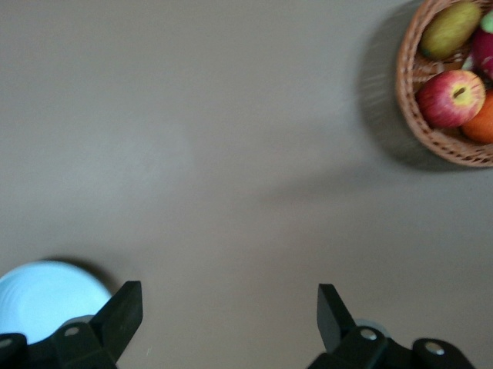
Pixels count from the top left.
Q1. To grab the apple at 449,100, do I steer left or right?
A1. right

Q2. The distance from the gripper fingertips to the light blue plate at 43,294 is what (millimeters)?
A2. about 419 mm

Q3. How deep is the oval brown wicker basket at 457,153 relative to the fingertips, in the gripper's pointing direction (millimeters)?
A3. about 223 mm

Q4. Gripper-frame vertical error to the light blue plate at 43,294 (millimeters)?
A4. down 121 mm

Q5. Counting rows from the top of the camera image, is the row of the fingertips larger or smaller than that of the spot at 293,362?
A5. smaller

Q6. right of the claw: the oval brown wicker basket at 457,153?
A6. yep

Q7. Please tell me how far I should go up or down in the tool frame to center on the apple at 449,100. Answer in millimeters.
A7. up 151 mm

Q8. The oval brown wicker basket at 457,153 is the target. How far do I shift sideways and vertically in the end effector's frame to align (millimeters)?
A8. right 277 mm; up 87 mm

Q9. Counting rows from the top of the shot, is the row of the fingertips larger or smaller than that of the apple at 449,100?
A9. larger

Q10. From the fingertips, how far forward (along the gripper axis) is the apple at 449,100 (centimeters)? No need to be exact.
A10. about 21 cm

